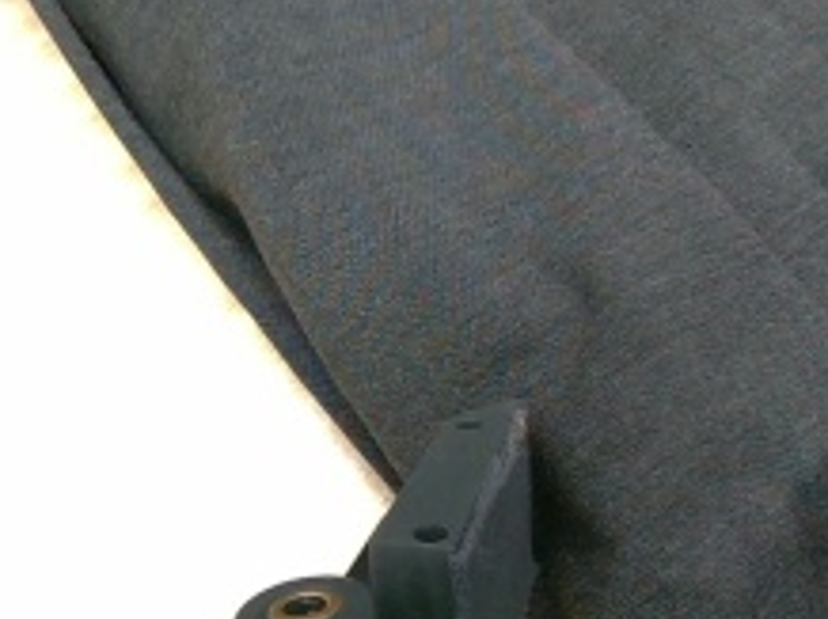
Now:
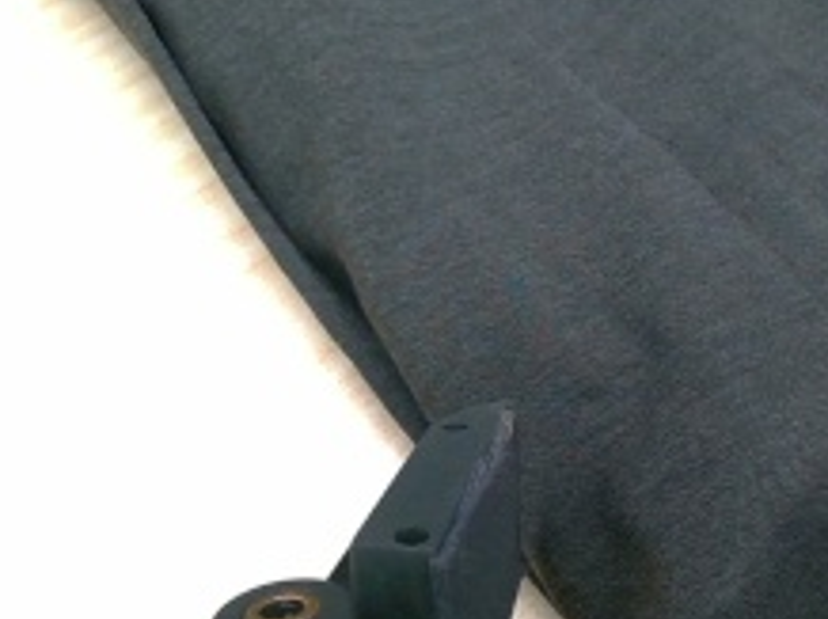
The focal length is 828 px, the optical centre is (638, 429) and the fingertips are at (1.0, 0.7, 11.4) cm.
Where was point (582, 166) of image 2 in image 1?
[508, 92]
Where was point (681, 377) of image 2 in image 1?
[618, 336]
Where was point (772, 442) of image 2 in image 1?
[716, 407]
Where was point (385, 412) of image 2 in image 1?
[291, 373]
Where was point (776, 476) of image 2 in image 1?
[720, 444]
